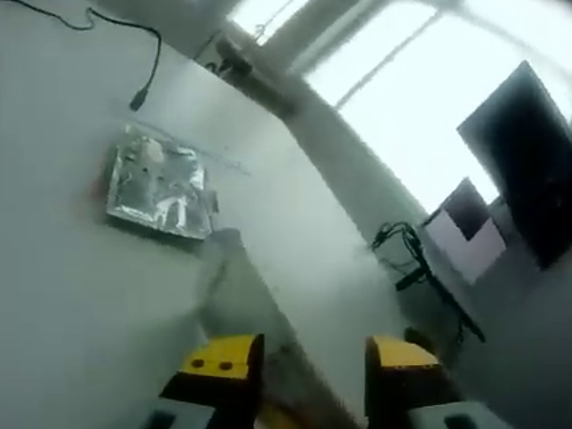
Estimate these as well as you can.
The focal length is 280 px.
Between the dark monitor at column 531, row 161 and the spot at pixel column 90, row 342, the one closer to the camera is the spot at pixel column 90, row 342.
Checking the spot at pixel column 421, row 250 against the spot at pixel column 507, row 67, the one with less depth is the spot at pixel column 421, row 250.
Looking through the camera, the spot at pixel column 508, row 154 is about 0.626 metres away.
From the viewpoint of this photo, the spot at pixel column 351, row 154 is 1.592 metres away.
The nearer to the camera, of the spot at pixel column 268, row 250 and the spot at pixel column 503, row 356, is the spot at pixel column 268, row 250.
